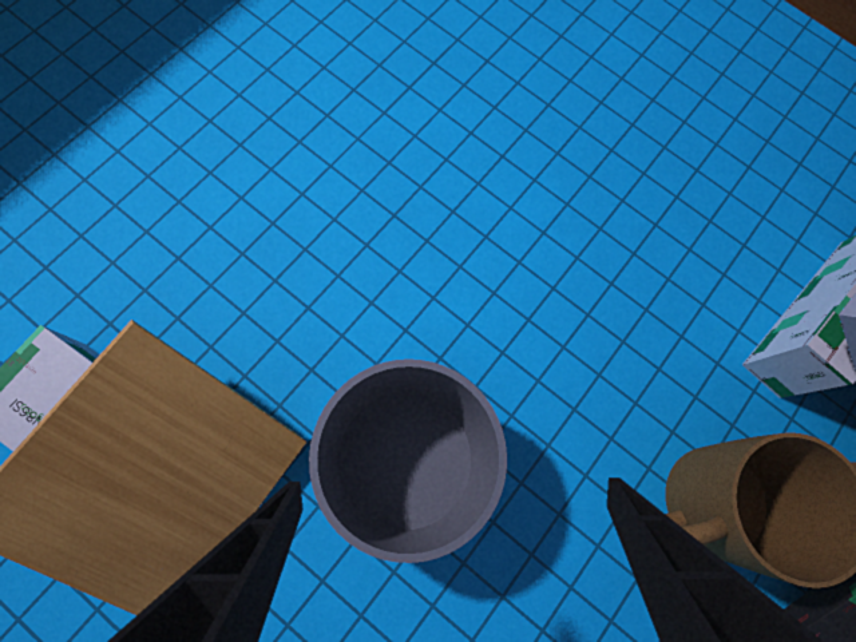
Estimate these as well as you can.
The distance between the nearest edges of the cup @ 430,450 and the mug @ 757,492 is 9 cm.
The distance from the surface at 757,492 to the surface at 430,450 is 20 cm.
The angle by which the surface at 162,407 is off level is 31 degrees.
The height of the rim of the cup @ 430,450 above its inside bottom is 7 cm.
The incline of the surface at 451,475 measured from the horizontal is 0 degrees.
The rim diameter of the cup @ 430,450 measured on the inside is 9 cm.
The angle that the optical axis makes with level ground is 74 degrees.
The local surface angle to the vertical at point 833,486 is 2 degrees.
